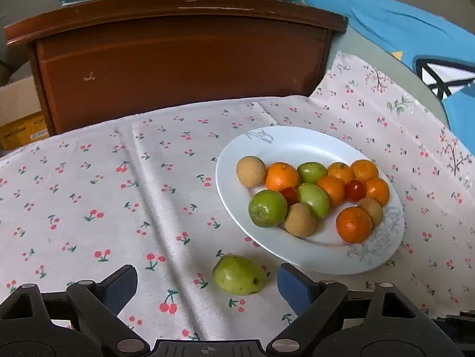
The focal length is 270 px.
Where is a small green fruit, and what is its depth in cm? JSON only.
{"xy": [240, 277], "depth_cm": 17.2}
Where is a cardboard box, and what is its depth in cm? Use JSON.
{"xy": [12, 107], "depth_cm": 34.8}
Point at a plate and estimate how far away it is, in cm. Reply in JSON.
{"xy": [323, 253], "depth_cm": 19.7}
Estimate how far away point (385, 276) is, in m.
0.188
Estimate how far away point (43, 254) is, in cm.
18.9
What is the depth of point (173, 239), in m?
0.211
